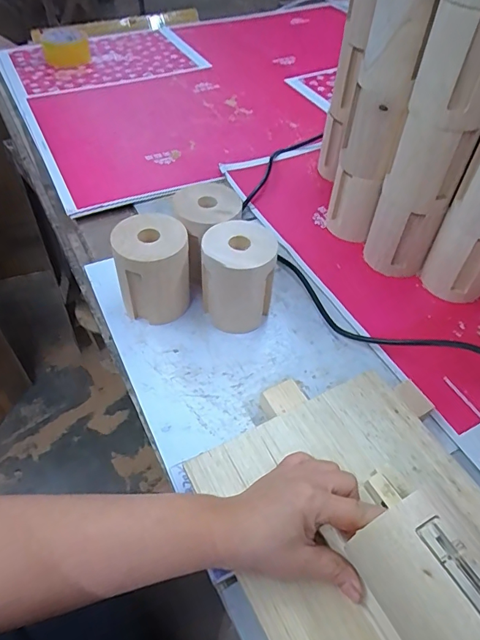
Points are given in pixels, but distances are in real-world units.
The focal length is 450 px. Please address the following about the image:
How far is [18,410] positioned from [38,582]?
104.2 cm

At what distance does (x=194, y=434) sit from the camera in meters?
0.433

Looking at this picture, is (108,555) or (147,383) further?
(147,383)

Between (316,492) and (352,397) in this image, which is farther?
(352,397)

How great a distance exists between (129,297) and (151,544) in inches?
11.29

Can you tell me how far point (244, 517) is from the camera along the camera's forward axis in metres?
0.306

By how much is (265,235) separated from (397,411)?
8.72 inches

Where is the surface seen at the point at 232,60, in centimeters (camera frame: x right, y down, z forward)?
(-1.9, -63.1, 108.2)

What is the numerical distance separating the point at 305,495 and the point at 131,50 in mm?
1211

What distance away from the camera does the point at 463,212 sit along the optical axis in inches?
19.27

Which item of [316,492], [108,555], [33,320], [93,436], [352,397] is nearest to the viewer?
[108,555]

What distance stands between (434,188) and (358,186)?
111mm

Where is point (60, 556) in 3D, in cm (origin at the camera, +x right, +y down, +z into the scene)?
(-10.6, 14.0, 26.4)

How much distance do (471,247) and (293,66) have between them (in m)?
0.791

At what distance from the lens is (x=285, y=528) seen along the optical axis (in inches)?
11.65

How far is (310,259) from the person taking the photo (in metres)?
0.603

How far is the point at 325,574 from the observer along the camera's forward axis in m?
0.308

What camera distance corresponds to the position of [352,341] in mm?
512

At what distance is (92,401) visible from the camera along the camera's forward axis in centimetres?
123.4

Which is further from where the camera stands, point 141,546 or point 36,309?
point 36,309

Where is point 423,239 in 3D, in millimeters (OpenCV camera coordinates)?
(226, -99, 549)

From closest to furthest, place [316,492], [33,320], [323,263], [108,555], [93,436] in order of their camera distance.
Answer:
[108,555], [316,492], [323,263], [93,436], [33,320]

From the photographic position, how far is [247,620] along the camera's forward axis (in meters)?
0.337
